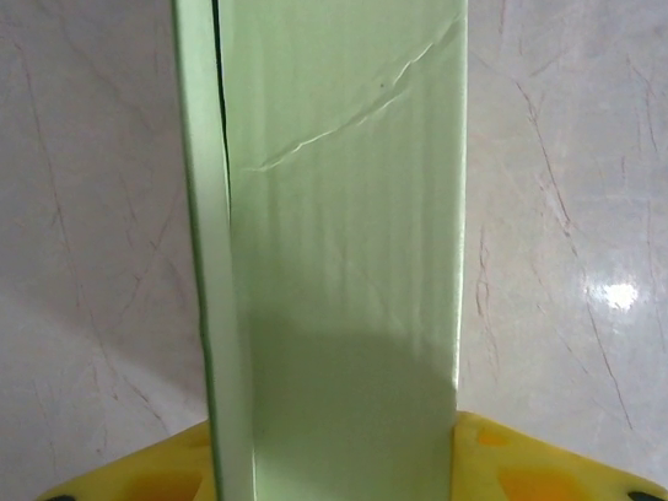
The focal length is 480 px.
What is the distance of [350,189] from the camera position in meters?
0.076

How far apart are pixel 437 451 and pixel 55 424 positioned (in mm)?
178

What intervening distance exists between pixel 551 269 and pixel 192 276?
0.136 metres

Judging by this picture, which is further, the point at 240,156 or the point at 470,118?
the point at 470,118

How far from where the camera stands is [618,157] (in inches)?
6.72

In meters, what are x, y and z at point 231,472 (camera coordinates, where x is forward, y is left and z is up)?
(0.070, 0.015, -0.033)

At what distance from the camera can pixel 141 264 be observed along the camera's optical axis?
18.5cm

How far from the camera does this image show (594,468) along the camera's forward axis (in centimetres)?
6.8

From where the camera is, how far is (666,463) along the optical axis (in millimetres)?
184

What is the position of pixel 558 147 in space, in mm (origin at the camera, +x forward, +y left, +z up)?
(171, -80, 37)

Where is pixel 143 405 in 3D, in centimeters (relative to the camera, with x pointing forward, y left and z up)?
(19.2, 7.6, -6.2)

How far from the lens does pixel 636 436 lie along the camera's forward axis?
18.3 centimetres

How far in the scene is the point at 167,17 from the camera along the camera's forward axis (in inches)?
6.82

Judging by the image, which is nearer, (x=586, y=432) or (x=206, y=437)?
(x=206, y=437)

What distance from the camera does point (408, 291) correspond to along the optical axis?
0.078 m

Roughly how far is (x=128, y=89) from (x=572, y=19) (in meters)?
0.159

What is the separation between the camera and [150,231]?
0.601ft

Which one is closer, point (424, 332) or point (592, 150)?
point (424, 332)

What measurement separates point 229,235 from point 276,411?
0.031m

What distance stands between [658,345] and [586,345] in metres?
0.027
